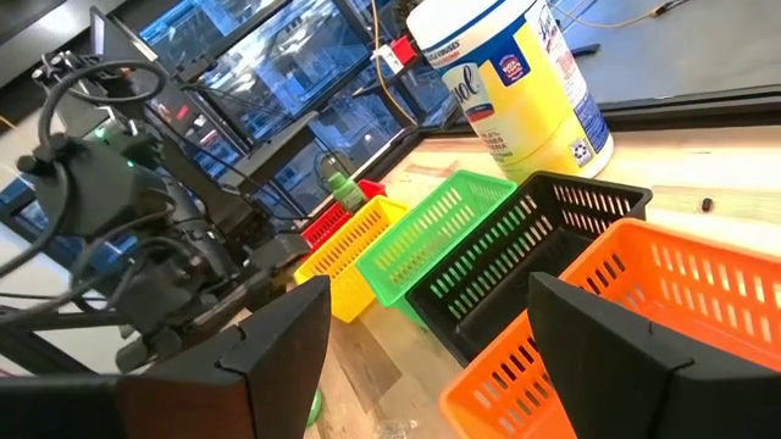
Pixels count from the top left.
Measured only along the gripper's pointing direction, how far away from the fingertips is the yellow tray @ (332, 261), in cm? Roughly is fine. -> 38 centimetres or so.
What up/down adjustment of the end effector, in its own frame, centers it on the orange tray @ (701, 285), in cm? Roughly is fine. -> The up/down move of the end effector in its own frame that lines it up with the orange tray @ (701, 285) is 5 centimetres down.
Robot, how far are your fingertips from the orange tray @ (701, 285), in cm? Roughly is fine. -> It's 17 centimetres.
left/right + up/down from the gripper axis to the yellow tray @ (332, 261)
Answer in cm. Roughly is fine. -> To line the gripper up with the yellow tray @ (332, 261) in its own frame, it should move 10 centimetres to the left and 18 centimetres down.
